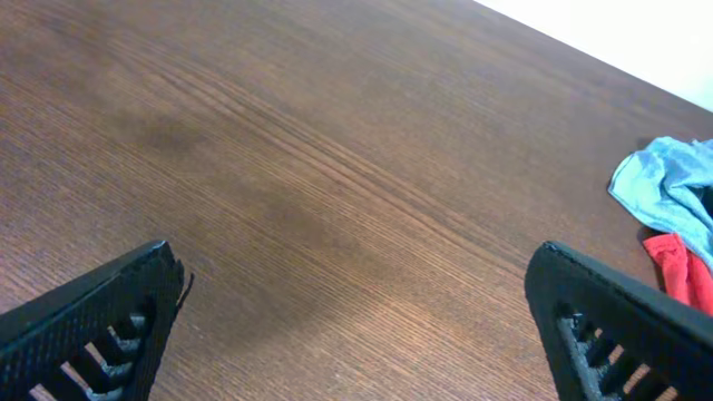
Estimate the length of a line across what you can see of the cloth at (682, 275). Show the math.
Physical size ≈ 3.6 cm
Edges: (665, 284), (704, 265)
Apparent size = √((704 − 665)² + (284 − 265)²) = 43 px
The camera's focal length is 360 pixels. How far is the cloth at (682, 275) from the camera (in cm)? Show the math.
Distance from the camera = focal length × physical size / apparent size = 360 × 3.6 / 43 = 30.1 cm
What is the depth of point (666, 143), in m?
0.395
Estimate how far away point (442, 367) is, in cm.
22.4
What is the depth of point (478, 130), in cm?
36.9
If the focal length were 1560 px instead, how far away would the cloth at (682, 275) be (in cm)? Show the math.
Distance from the camera = focal length × physical size / apparent size = 1560 × 3.6 / 43 = 130.6 cm
